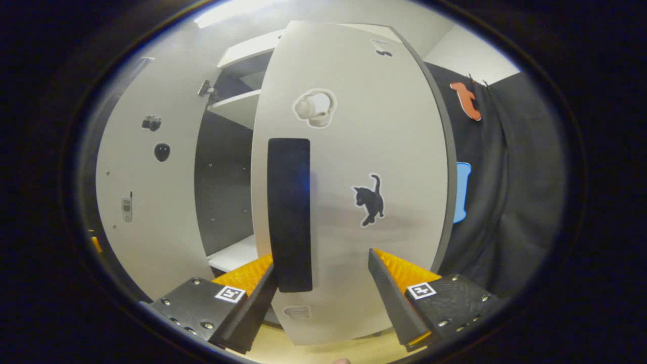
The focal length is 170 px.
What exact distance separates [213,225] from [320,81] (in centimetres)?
44.9

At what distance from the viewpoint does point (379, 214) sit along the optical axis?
16.4 cm

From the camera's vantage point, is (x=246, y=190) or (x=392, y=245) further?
(x=246, y=190)

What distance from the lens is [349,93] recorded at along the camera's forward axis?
0.16 metres

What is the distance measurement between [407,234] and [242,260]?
0.39 meters

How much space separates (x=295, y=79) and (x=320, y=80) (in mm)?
30

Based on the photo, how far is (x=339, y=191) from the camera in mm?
159

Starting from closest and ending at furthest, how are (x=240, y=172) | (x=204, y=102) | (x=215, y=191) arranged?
(x=204, y=102)
(x=215, y=191)
(x=240, y=172)

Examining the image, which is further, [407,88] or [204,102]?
[204,102]

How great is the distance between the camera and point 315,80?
15.2 cm

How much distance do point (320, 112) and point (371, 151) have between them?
7.1 cm

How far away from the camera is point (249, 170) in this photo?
553 millimetres

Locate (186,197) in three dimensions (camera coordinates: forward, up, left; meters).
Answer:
(0.261, -0.029, 0.306)

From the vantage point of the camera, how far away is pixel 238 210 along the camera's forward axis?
19.24 inches

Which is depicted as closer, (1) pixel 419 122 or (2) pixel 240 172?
(1) pixel 419 122

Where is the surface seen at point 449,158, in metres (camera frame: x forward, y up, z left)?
(0.180, 0.045, -0.183)

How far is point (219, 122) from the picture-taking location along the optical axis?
0.36 metres

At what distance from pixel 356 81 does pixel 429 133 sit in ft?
0.40

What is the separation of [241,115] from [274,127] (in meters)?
0.36

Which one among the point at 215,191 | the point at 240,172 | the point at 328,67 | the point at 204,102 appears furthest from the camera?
the point at 240,172

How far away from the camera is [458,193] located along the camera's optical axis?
20.90 inches

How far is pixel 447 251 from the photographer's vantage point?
561 mm

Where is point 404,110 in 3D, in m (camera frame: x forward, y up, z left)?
(0.165, 0.107, -0.101)
